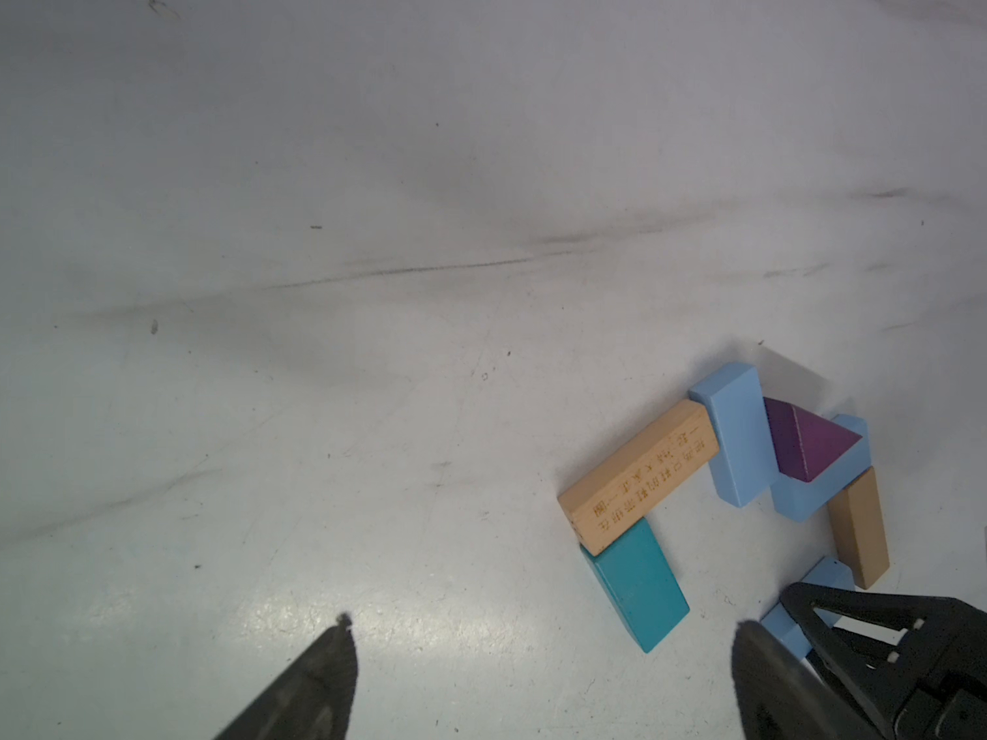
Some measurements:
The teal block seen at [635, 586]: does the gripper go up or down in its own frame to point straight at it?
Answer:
down
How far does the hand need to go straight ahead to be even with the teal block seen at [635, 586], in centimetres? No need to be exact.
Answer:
8
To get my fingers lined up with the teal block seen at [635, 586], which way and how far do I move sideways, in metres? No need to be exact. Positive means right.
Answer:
0.05
